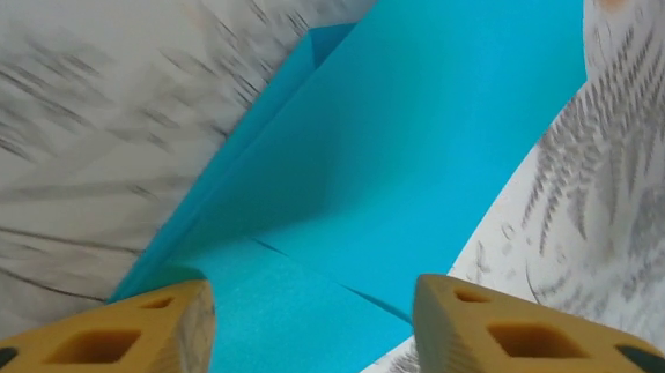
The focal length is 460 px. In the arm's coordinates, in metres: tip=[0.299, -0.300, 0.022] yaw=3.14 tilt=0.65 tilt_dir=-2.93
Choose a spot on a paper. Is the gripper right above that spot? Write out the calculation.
Paper: at (423, 129)
Going straight down, the gripper lands at: (281, 272)
Error right in the picture ~ 0.043 m
Error up in the picture ~ 0.025 m
Picture right, in the arm's axes = (cos(yaw), sin(yaw)) = (cos(3.14), sin(3.14)) = (-1.000, 0.002)
Picture up, in the arm's axes = (-sin(yaw), cos(yaw)) = (-0.002, -1.000)
Move = error right * picture right + error up * picture up = 0.043 * (-1.000, 0.002) + 0.025 * (-0.002, -1.000) = (-0.043, -0.025) m
New position = tip + move = (0.299, -0.300) + (-0.043, -0.025) = (0.256, -0.325) m
Length of the move = sqrt((-0.043)**2 + (-0.025)**2) = 0.050 m
Lined up (within 0.02 m)? 0.050 >= 0.02, so no
